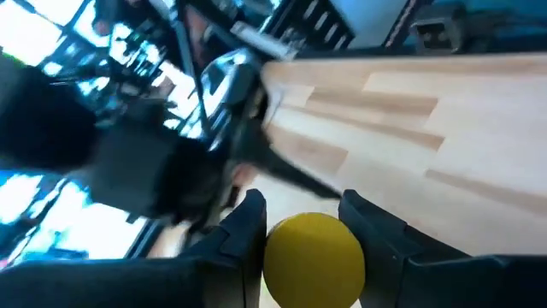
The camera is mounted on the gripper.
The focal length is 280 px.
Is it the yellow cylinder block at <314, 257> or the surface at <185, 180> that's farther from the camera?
surface at <185, 180>

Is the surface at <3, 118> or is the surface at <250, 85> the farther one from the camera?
surface at <250, 85>

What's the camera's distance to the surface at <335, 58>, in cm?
46.0

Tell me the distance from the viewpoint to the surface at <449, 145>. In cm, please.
26.3

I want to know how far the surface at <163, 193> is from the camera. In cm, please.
16.8

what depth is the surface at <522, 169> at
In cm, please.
21.5

